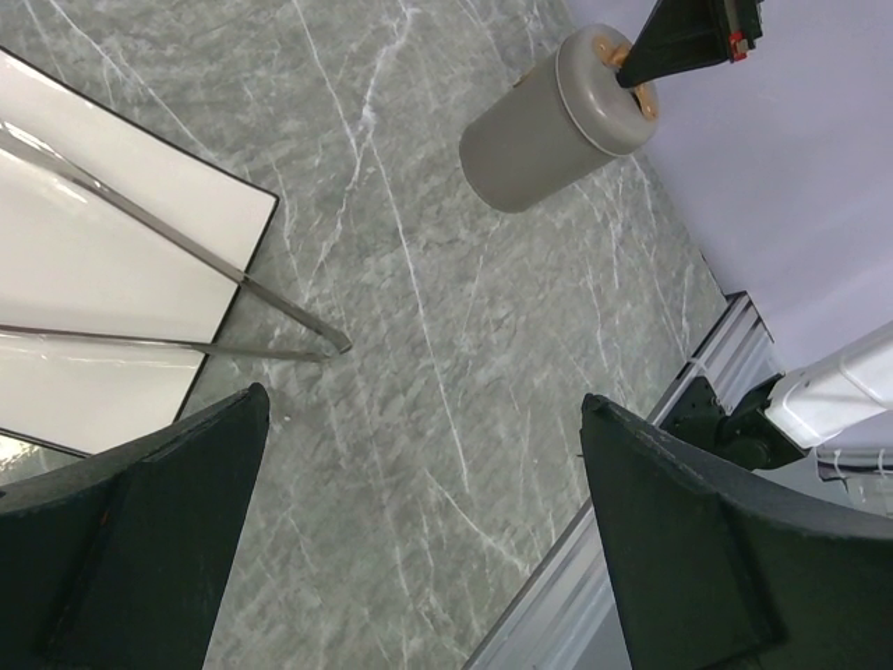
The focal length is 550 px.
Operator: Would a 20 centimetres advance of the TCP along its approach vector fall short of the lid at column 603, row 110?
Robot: yes
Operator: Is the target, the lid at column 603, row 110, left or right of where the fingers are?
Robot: right
